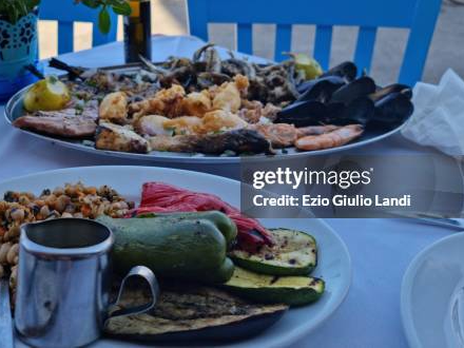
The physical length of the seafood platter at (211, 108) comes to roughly 413 millimeters.
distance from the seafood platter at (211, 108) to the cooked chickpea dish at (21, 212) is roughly 294 millimeters
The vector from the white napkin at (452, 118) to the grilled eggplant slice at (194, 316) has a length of 385 millimeters.
